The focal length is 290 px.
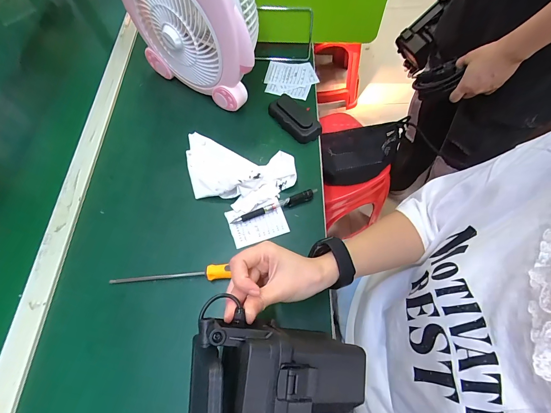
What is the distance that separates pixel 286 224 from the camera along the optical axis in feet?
1.500

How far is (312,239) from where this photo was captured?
1.478ft

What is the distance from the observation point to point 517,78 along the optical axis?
1.713 feet

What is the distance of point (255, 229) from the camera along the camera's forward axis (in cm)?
45.5

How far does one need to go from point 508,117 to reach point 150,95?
0.725 metres

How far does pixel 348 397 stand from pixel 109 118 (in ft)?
1.903

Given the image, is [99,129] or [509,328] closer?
[509,328]

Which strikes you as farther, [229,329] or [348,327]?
[348,327]

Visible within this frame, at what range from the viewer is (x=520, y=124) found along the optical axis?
60.3cm

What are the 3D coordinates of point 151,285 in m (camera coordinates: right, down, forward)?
(-0.180, 0.115, 0.423)

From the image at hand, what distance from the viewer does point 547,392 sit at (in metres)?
0.194

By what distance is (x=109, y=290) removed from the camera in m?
0.422

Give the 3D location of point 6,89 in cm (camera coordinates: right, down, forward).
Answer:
(-126.0, -54.9, 136.9)

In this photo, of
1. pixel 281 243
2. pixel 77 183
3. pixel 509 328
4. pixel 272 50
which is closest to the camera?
pixel 509 328

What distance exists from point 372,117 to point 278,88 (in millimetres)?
923

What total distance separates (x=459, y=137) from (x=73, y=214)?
0.777 meters

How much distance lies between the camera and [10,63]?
1302 mm

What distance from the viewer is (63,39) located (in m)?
1.235

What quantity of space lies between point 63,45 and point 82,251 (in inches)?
49.82

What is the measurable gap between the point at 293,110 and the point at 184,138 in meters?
0.203

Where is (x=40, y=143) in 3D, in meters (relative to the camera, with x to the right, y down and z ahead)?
(-1.269, -0.341, 1.580)

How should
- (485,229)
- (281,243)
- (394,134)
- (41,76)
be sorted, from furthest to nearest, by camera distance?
(41,76) > (394,134) > (281,243) > (485,229)

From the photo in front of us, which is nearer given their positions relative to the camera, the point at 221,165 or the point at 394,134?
the point at 221,165
